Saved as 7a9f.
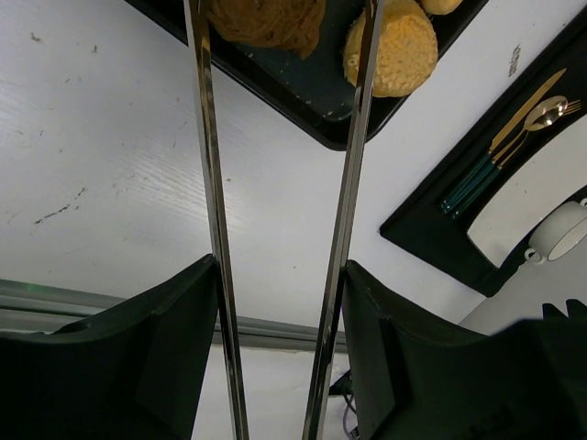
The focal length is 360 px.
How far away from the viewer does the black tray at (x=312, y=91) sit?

269 mm.

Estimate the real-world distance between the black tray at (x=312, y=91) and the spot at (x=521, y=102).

266 mm.

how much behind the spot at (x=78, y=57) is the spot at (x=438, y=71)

126 mm.

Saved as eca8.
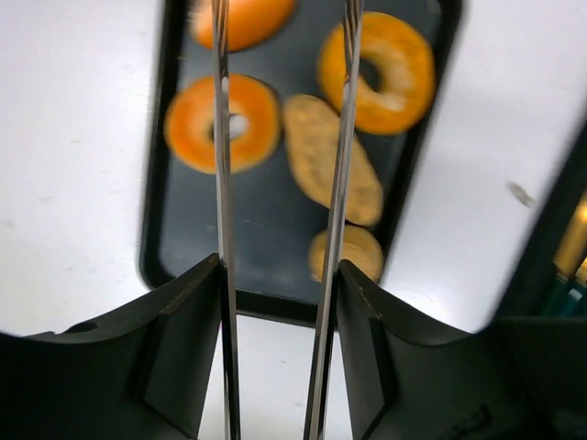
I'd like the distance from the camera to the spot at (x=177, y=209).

356 mm.

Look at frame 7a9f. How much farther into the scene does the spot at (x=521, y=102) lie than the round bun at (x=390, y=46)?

156 mm.

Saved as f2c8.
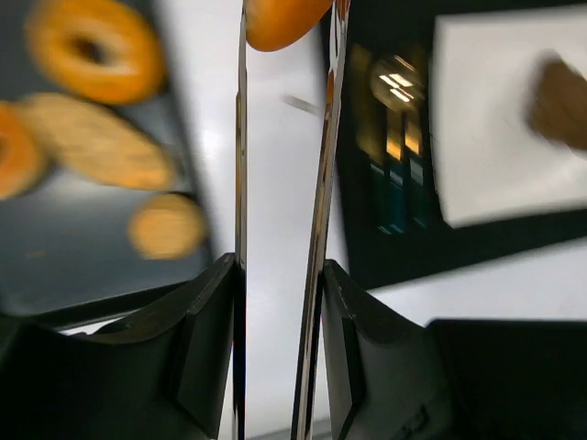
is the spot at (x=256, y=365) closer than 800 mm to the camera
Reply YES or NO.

YES.

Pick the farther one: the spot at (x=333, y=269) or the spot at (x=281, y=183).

The spot at (x=281, y=183).

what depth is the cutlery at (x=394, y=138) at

387 mm.

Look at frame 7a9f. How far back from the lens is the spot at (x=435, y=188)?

407 mm.

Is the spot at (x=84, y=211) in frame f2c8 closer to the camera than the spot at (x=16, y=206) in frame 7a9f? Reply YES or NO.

NO.

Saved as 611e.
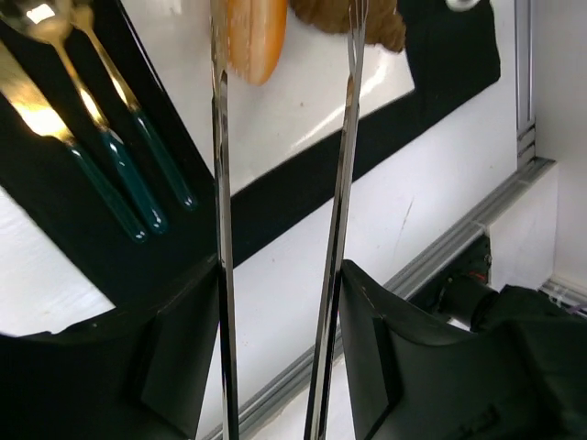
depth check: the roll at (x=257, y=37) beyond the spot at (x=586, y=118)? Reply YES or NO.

NO.

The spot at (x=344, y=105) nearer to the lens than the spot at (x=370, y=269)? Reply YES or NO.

YES.

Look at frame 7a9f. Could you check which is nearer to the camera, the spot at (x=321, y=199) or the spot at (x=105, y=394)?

The spot at (x=105, y=394).

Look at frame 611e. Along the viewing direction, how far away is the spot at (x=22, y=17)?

190 mm.

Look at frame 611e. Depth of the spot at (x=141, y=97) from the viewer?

235 mm.

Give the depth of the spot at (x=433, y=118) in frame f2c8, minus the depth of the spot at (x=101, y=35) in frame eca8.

74 mm.

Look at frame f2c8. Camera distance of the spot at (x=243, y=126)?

366 mm.

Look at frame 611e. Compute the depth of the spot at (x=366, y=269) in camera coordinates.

431 mm.

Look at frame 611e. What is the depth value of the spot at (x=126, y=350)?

66 mm.

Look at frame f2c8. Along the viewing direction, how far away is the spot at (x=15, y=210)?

347 mm.

